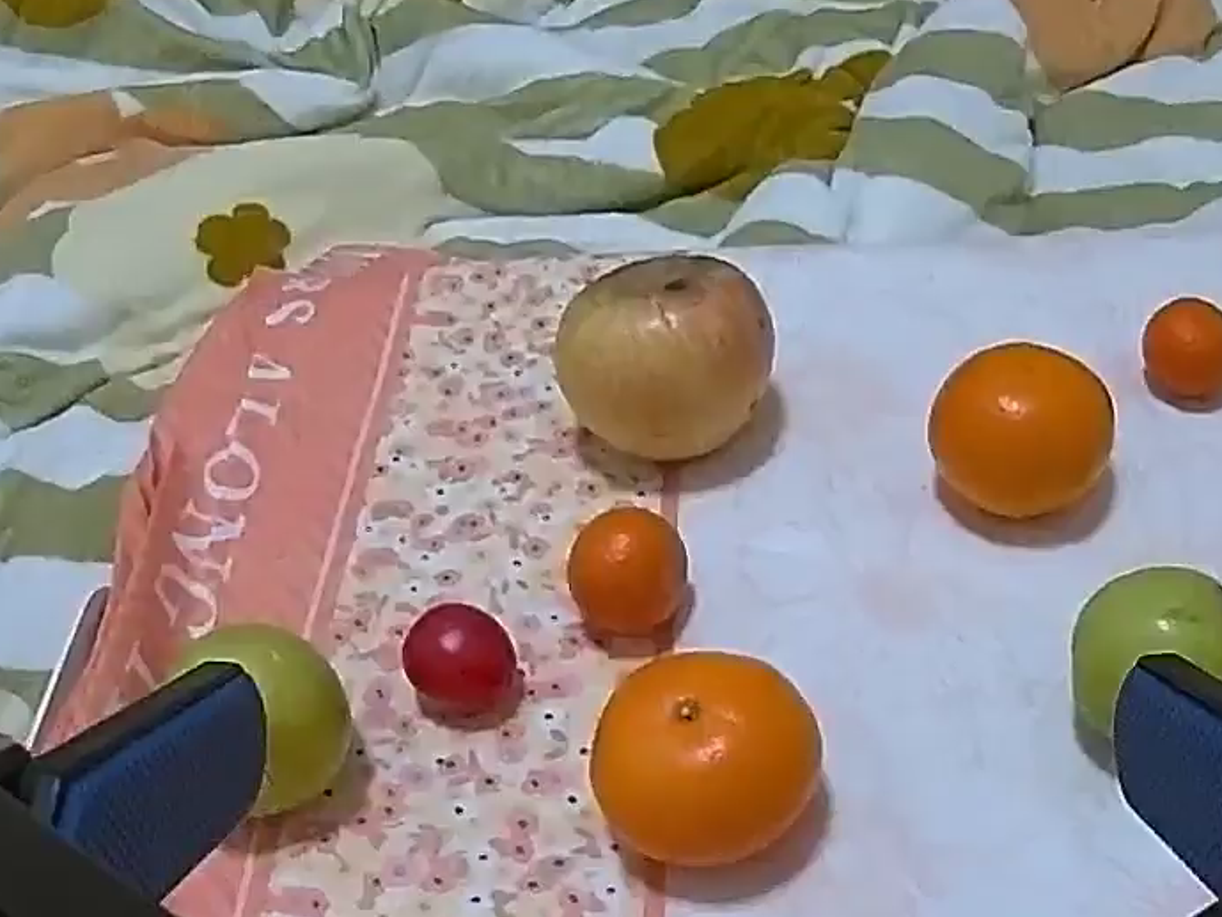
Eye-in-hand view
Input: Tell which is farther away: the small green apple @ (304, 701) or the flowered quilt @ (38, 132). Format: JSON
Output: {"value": "flowered quilt"}
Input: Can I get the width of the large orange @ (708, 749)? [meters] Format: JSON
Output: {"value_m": 0.058}
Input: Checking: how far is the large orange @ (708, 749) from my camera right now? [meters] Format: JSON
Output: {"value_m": 0.318}
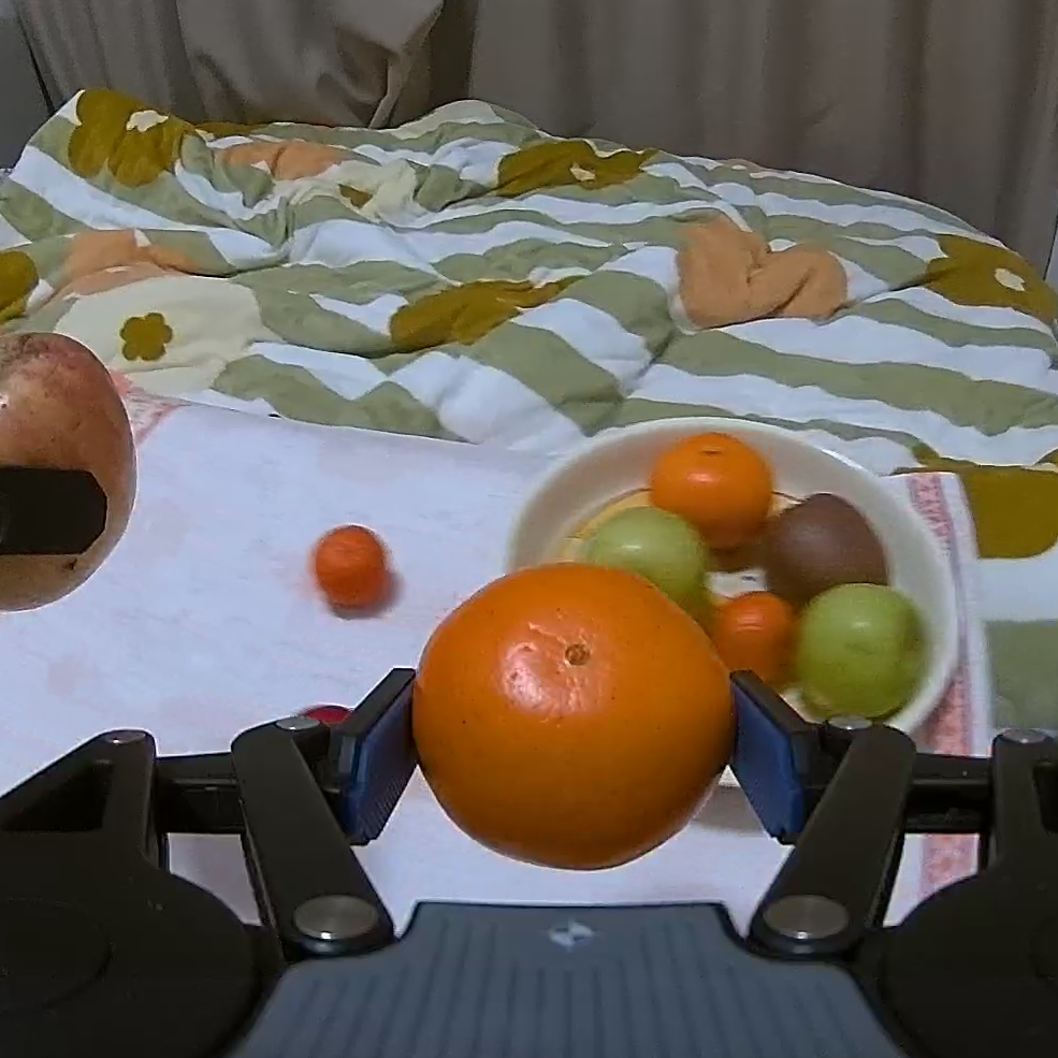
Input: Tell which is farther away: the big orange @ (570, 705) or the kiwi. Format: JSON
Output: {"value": "kiwi"}
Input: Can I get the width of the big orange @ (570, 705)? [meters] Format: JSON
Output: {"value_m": 0.049}
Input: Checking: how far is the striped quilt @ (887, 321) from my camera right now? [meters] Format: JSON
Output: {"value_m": 0.882}
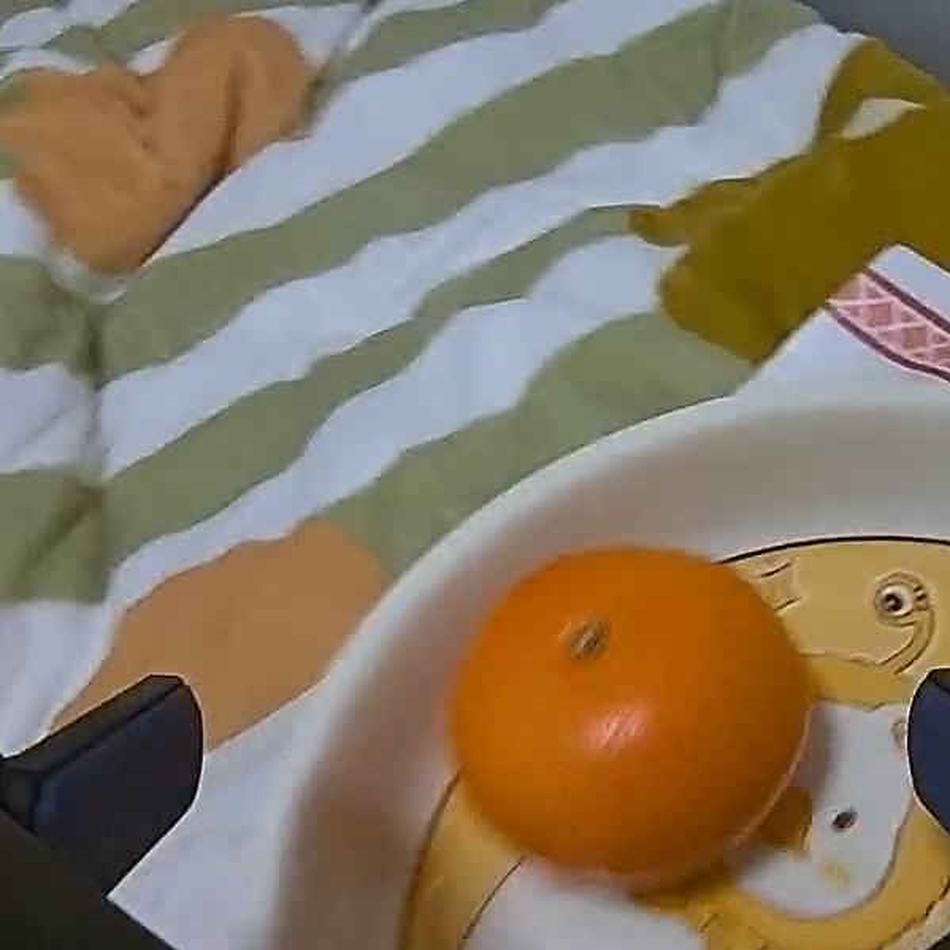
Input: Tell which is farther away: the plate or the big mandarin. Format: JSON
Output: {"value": "plate"}
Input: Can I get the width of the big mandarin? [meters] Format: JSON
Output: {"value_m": 0.055}
